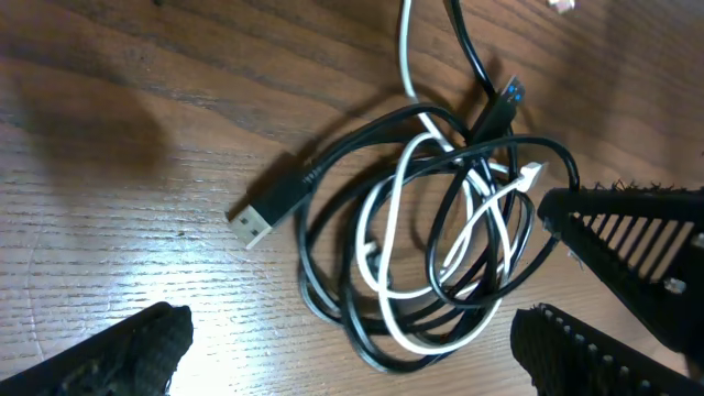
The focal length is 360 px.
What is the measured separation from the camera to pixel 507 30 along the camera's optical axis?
18.0 cm

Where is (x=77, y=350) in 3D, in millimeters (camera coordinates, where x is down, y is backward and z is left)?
(29, -67, 53)

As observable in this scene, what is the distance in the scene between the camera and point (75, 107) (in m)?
0.108

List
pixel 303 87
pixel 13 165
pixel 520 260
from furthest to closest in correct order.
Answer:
pixel 520 260 > pixel 303 87 > pixel 13 165

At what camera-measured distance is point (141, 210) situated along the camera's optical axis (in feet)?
0.410

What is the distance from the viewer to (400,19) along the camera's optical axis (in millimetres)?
151

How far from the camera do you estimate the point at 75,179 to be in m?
0.113

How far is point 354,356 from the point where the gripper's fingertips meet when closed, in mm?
112

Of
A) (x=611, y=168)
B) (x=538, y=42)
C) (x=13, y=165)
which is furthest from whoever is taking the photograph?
(x=611, y=168)

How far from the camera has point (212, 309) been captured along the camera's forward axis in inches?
5.82

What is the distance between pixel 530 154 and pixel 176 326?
0.204 m

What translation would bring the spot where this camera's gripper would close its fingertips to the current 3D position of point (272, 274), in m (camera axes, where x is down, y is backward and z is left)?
(0.000, -0.061, 0.035)

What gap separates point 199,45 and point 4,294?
10.2 cm

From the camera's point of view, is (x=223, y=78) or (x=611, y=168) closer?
(x=223, y=78)

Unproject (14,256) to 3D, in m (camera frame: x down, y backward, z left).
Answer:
(0.019, -0.112, 0.107)

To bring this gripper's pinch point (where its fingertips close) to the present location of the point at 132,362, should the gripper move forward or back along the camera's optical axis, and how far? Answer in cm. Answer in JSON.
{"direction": "back", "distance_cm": 1.7}

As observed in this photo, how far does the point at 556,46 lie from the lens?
0.656 ft

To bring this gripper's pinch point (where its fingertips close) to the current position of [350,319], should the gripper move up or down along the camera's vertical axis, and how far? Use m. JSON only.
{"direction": "down", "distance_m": 0.026}

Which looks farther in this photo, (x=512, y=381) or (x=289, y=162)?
(x=512, y=381)

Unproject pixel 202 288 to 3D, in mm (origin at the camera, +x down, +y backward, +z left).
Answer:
(36, -143, 61)

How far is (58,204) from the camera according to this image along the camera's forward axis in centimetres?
11.3

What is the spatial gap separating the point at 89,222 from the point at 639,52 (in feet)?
1.067

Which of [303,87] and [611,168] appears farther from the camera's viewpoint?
[611,168]

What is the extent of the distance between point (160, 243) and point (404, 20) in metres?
0.131

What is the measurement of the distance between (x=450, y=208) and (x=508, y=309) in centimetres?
10.7

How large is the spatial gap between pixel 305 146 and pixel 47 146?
0.273 feet

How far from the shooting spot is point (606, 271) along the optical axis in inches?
6.15
